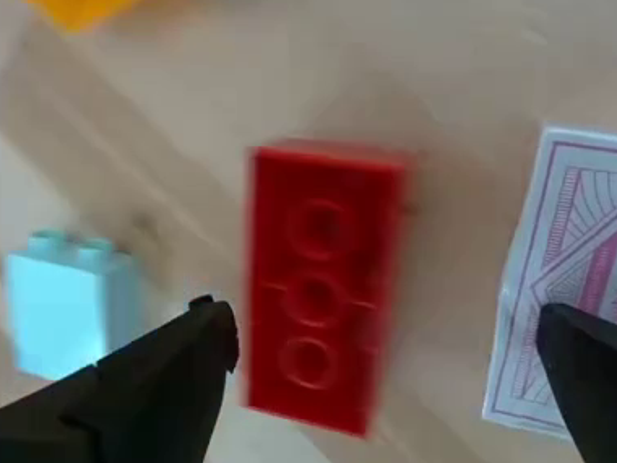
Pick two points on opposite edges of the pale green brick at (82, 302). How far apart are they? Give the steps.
True size ≈ 3.8 cm
Opposite edges: (7, 307), (146, 298)
Size in the image = √((146 − 7)² + (307 − 298)²) = 139 px
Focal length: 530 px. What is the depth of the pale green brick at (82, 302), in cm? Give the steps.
Distance = focal length × true size / size in the image = 530 × 3.8 / 139 = 14.5 cm
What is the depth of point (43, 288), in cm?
14.4
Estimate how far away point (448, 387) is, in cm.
13.6
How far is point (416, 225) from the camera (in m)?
0.12
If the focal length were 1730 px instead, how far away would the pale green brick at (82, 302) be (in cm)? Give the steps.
Distance = focal length × true size / size in the image = 1730 × 3.8 / 139 = 47.3 cm
